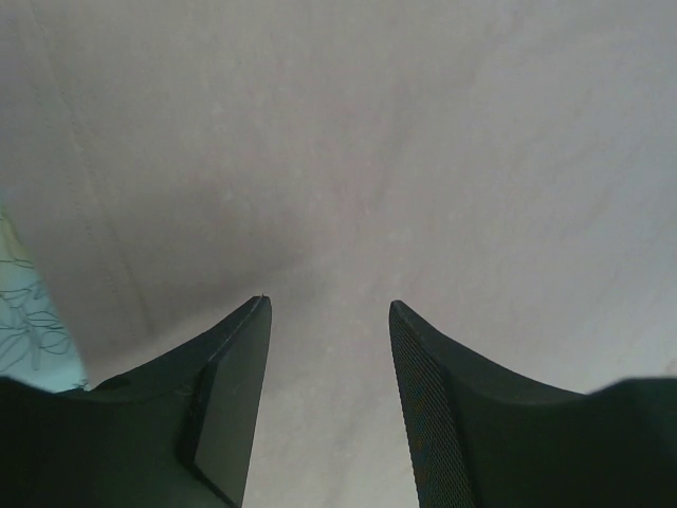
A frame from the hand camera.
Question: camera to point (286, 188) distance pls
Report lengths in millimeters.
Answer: 165 millimeters

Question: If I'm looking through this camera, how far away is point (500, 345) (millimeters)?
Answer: 264 millimeters

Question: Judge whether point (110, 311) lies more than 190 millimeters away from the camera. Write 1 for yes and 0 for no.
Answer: 0

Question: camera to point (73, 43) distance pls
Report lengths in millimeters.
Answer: 120 millimeters

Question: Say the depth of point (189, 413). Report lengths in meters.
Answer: 0.068 meters

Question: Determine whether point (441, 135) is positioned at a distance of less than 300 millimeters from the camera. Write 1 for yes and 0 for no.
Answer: 1

